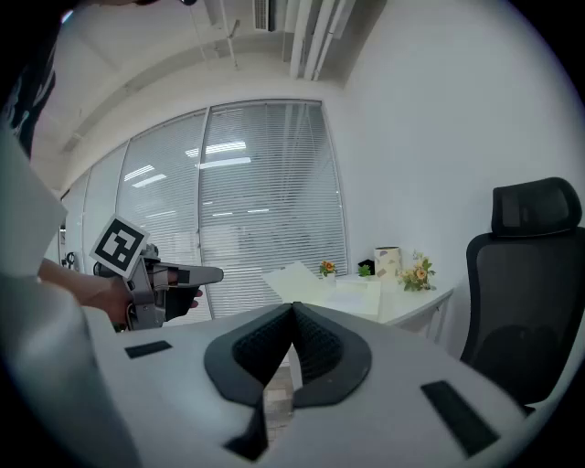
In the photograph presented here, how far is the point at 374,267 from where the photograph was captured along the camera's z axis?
2.992 feet

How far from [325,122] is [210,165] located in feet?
3.49

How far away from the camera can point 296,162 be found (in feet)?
3.28

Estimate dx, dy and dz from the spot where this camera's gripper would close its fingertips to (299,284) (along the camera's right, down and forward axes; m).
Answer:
(0.037, 0.208, 0.578)

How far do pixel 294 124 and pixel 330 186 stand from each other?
2.114 feet

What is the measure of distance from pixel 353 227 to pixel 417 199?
46.8 cm

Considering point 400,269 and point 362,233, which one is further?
point 362,233

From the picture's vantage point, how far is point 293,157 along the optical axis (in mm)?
998

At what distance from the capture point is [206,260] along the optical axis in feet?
2.91

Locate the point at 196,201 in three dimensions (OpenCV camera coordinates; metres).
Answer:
(-0.708, -0.239, 0.881)

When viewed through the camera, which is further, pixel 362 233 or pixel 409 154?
pixel 362 233

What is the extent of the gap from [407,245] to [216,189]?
1.35 metres

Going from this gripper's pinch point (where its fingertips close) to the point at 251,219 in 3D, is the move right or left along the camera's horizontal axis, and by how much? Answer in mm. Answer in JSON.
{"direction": "left", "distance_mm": 285}

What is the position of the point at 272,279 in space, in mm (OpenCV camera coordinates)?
(-101, 221, 651)

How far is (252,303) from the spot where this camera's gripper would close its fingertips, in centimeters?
97.0

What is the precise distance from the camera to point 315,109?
1055 mm

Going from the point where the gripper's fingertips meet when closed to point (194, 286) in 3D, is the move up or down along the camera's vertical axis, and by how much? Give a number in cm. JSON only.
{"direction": "down", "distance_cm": 2.4}

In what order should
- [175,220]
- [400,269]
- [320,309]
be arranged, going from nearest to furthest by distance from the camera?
[320,309] → [400,269] → [175,220]

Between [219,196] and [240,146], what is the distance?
43.4 cm

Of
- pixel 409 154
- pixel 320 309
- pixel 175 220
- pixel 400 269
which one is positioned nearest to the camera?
pixel 320 309

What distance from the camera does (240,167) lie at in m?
0.95

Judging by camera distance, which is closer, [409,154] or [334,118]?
[409,154]

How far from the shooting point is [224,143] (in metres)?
0.93

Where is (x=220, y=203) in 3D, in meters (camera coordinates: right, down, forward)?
(-0.525, -0.221, 0.919)

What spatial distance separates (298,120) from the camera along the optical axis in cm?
102.4

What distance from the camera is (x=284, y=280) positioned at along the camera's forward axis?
67.5cm

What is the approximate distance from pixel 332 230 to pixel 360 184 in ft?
1.44
